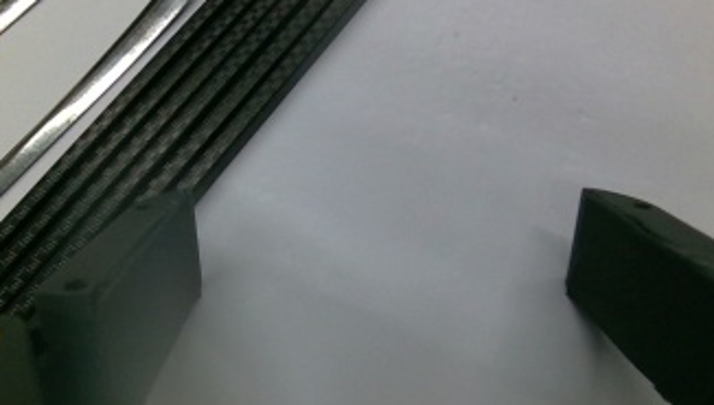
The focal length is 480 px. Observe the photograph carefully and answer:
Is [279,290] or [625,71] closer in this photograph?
[279,290]

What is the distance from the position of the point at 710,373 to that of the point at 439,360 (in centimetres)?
4.6

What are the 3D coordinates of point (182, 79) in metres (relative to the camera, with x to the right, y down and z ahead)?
(-0.045, -0.032, 0.121)

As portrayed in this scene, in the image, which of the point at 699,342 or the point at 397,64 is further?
the point at 397,64

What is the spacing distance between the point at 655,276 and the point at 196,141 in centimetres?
9.7

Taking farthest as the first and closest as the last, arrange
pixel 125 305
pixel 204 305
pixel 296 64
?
1. pixel 296 64
2. pixel 204 305
3. pixel 125 305

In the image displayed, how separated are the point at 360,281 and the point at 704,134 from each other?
0.312 feet

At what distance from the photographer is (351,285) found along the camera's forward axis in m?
0.104

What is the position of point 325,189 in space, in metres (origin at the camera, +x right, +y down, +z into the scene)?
(-0.008, -0.003, 0.114)

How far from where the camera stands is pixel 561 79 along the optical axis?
5.06 inches

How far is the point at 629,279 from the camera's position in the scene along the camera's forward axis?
7.6 cm

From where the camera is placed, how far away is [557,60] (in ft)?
0.431

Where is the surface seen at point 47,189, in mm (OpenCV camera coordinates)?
(-73, -3, 108)

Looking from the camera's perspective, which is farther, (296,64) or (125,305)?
(296,64)

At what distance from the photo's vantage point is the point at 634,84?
12.9cm

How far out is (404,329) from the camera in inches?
3.96

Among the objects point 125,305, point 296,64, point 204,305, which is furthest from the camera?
point 296,64

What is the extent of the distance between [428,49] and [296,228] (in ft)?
0.210

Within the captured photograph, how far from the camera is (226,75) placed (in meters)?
0.122

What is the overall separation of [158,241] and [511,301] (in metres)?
0.072

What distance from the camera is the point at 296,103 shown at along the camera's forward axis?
124mm

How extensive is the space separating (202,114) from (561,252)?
0.299 ft

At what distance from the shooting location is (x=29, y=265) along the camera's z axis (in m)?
0.102
